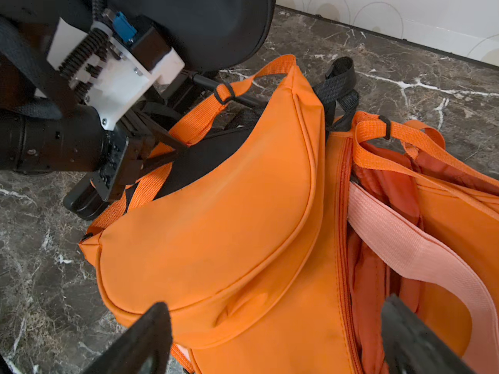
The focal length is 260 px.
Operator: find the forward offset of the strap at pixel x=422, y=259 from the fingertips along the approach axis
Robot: About 3.7 inches, forward only.
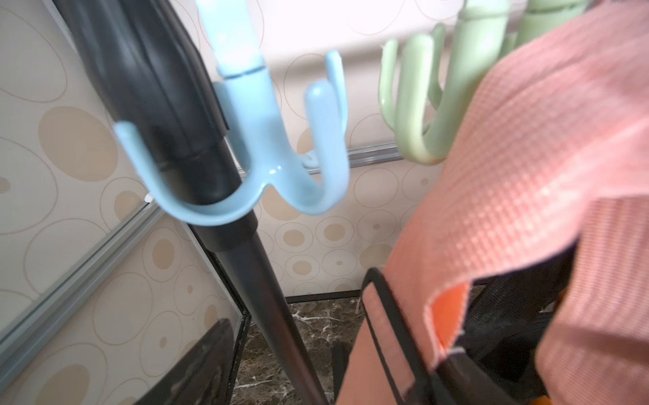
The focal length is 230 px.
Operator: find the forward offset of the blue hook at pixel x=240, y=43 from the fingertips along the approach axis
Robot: About 0.7 inches, forward only.
